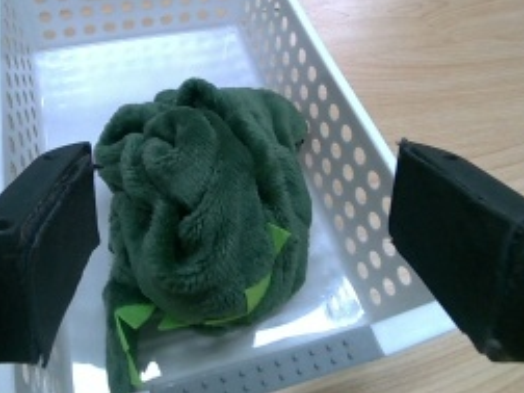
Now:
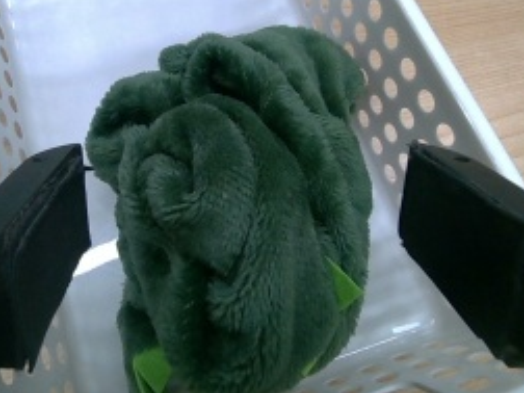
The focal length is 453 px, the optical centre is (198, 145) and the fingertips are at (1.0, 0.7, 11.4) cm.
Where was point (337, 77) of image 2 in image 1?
[286, 120]
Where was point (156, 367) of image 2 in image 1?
[136, 311]
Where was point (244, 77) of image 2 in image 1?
[215, 101]
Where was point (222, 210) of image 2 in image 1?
[193, 160]
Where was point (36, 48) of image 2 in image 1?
[56, 98]
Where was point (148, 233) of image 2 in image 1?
[141, 189]
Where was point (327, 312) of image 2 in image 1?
[265, 247]
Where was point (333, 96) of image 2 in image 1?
[282, 132]
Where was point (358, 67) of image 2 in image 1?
[303, 118]
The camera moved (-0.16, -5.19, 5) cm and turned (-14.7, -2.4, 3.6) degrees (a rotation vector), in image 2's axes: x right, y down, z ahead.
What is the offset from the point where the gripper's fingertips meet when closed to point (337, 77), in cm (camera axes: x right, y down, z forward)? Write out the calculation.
Match in image 1: (286, 120)
Lens distortion: small
Corrected for the turn = (286, 120) rotated by (14.7, 2.4, -3.6) degrees = (305, -8)
Disparity in y = -8 - 77 = -85 px
Pixels from centre = -8 - 145 = -153 px
Depth = (focal length × move down - pixels from centre × move ahead) / disparity = (453 × (-5.19) - (-153) × 5) / (-85) = (-2351.07 - (-765)) / (-85) = -1586.07 / (-85) = 18.7 cm
Right of the camera = (x - centre x) × depth / focal length = (337 - 198) × 18.7 / 453 = 5.7 cm
Down from the camera = (y - centre y) × depth / focal length = (77 - 145) × 18.7 / 453 = -2.8 cm
From the fingertips = (right, down, depth) - fingertips = (5.7, -2.8, 18.7) - (1.0, 0.7, 11.4) = (4.7, -3.5, 7.3) cm
Would the fingertips close on that exact spot? no
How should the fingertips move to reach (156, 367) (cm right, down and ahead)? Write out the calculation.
Match in image 1: (136, 311)
Lens distortion: small
Corrected for the turn = (136, 311) rotated by (14.7, 2.4, -3.6) degrees = (165, 190)
Disparity in y = 190 - 367 = -177 px
Pixels from centre = 190 - 145 = 45 px
Depth = (focal length × move down - pixels from centre × move ahead) / disparity = (453 × (-5.19) - 45 × 5) / (-177) = (-2351.07 - 225) / (-177) = -2576.07 / (-177) = 14.6 cm
Right of the camera = (x - centre x) × depth / focal length = (156 - 198) × 14.6 / 453 = -1.4 cm
Down from the camera = (y - centre y) × depth / focal length = (367 - 145) × 14.6 / 453 = 7.2 cm
From the fingertips = (right, down, depth) - fingertips = (-1.4, 7.2, 14.6) - (1.0, 0.7, 11.4) = (-2.4, 6.5, 3.2) cm
Would the fingertips close on that exact spot? no
